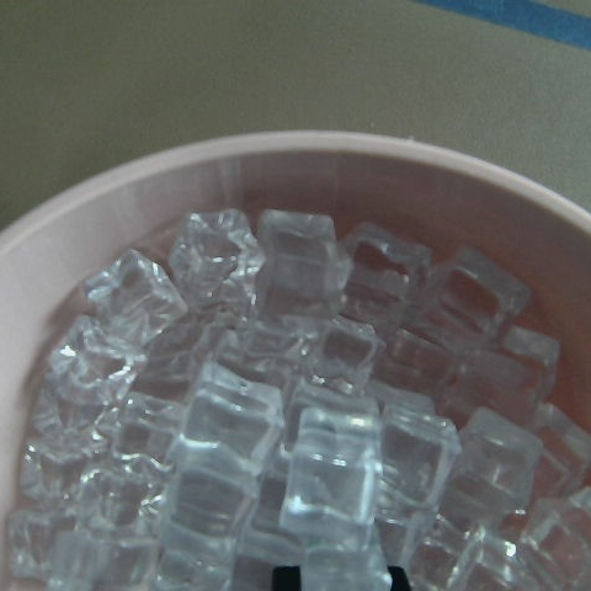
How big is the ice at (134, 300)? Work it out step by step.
True size ≈ 2.3 cm
Edges: (110, 266), (158, 333)
Apparent size = √((158 - 110)² + (333 - 266)²) = 82 px
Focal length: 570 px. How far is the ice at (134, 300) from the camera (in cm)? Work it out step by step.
Distance from the camera = focal length · true size / apparent size = 570 · 2.3 / 82 = 16.0 cm
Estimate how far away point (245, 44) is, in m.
0.197
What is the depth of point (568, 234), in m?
0.113
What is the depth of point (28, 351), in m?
0.155
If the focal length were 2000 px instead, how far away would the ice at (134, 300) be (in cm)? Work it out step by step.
Distance from the camera = focal length · true size / apparent size = 2000 · 2.3 / 82 = 56.1 cm
